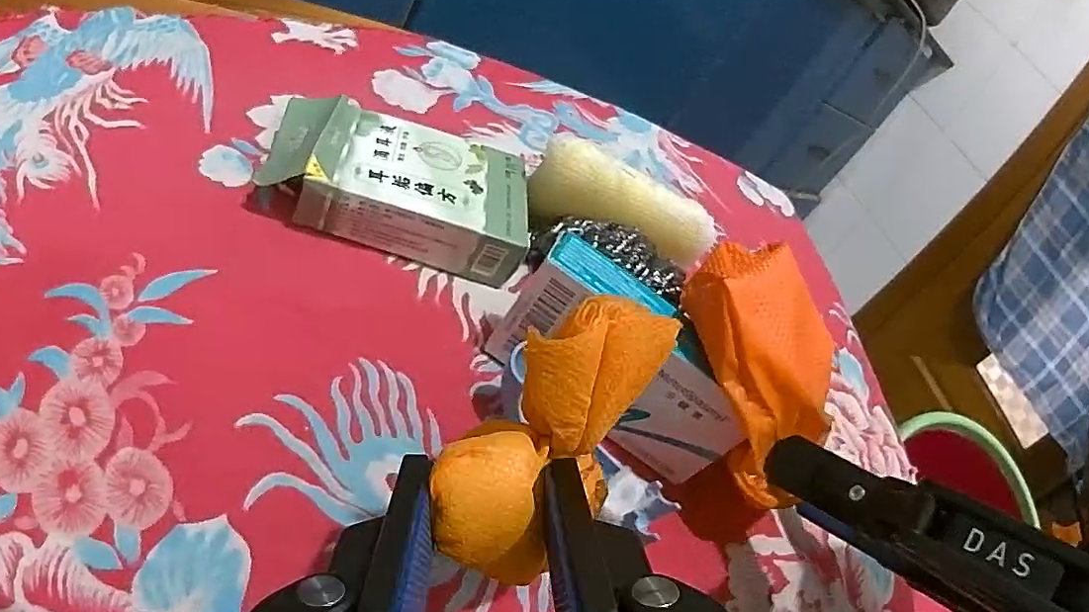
Could you check which is nearer to the camera, the green box or the orange napkin located at (609,346)?
=> the orange napkin
What's the z-distance of the yellow sponge located at (583,181) from the camera?
=> ~237 millimetres
how long the green box is?
=> ~103 millimetres
